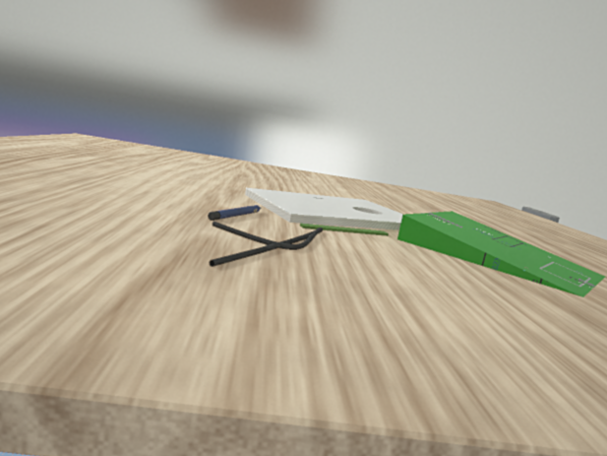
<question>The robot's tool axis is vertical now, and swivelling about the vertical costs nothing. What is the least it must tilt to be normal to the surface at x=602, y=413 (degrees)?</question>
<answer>0</answer>
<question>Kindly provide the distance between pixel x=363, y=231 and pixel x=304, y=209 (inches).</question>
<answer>3</answer>
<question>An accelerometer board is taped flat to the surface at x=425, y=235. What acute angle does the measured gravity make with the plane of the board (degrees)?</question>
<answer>0</answer>
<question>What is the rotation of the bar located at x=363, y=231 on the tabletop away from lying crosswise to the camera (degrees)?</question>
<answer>20</answer>
